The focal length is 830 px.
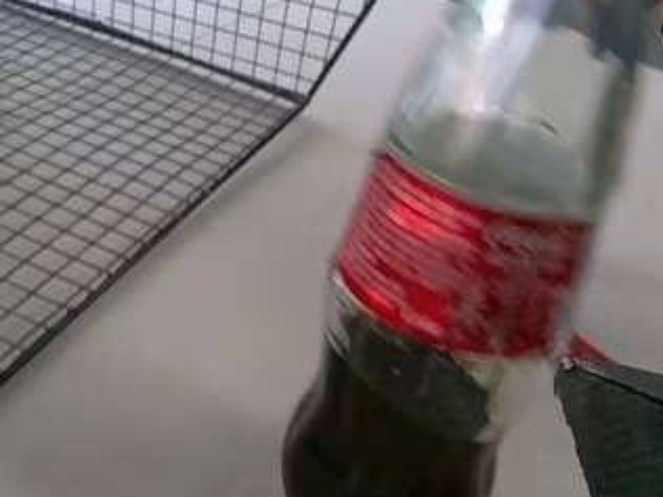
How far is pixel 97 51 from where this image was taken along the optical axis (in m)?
0.438

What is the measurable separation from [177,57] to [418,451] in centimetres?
32.1

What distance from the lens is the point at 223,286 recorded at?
0.962 feet

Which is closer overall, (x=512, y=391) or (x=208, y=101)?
(x=512, y=391)

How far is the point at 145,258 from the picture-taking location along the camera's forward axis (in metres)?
0.299

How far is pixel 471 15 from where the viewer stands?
6.70 inches

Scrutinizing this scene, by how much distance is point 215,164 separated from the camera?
36.9 centimetres

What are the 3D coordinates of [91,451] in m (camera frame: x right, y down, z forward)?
(-0.064, 0.055, 0.214)

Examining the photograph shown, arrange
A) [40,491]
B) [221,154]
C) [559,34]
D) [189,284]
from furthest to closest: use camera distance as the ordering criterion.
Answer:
[221,154] → [189,284] → [40,491] → [559,34]

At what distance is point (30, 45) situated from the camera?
42.9 centimetres

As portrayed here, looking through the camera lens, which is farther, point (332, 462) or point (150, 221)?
point (150, 221)

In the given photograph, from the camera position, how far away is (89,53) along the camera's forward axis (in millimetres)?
436

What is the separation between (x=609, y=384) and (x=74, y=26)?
1.439 feet

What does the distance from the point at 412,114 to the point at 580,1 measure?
3.6cm

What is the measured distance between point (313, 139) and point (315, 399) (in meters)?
0.219

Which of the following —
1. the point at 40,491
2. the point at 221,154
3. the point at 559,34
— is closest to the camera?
the point at 559,34

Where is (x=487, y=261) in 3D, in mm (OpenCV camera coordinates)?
(30, 3, 169)

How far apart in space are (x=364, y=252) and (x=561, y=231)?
0.040 m

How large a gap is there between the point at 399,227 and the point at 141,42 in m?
0.327

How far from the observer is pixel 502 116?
164 mm

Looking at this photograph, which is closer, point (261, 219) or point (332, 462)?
point (332, 462)

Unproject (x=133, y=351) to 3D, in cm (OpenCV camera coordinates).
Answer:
(-6.2, 3.2, 25.3)

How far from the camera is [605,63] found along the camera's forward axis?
0.163 meters
